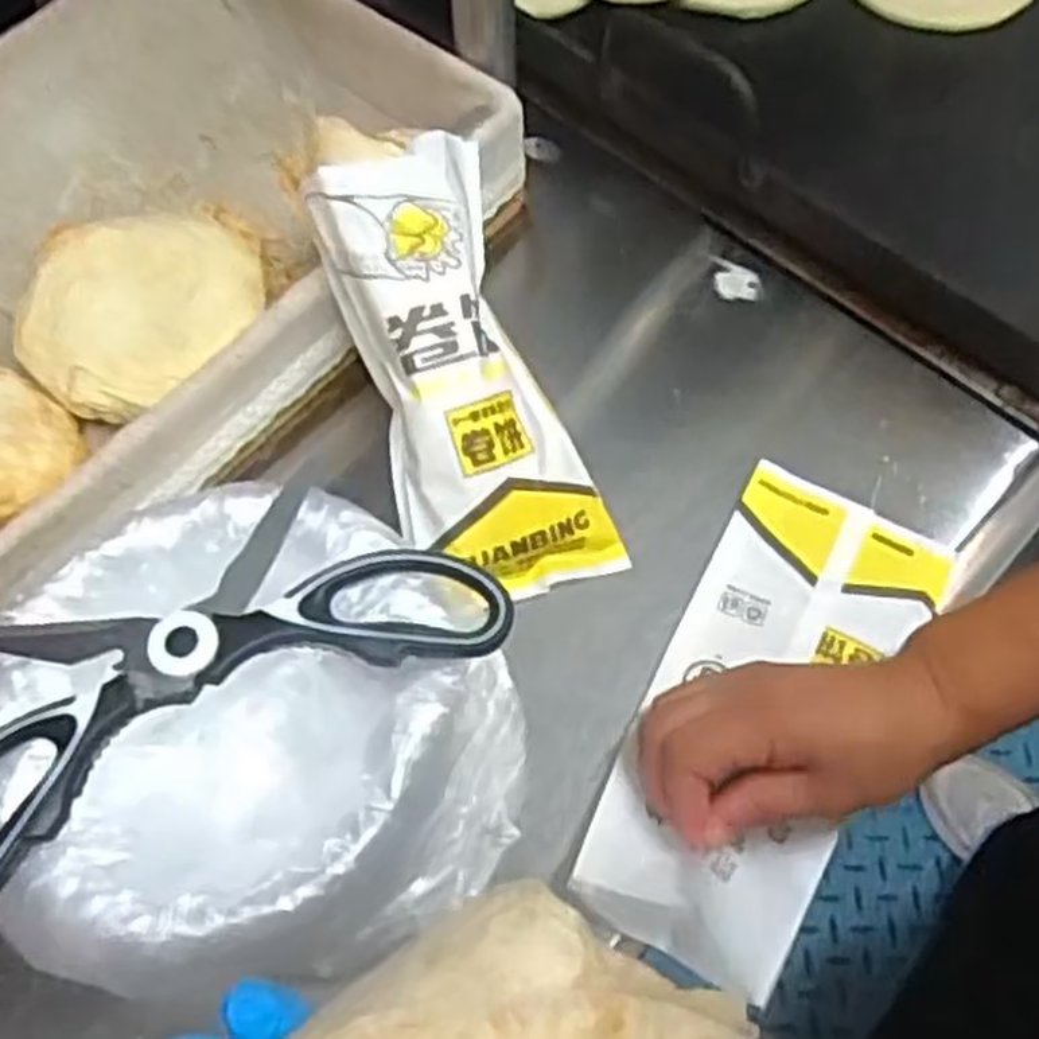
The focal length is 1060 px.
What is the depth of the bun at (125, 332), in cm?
50.7
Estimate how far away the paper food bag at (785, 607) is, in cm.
44.4
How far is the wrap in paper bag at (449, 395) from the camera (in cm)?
47.4
